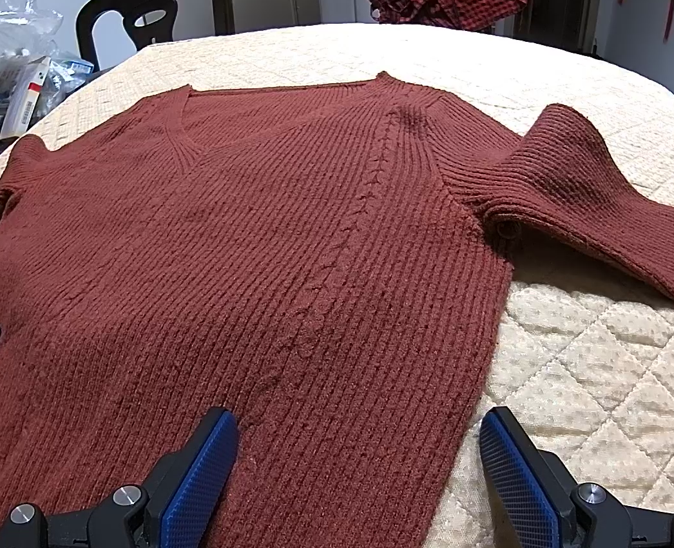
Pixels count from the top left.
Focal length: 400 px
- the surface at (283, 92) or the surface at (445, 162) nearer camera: The surface at (445, 162).
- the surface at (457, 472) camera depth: 10.4 centimeters.
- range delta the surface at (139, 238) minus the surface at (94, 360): 5.9 centimeters.
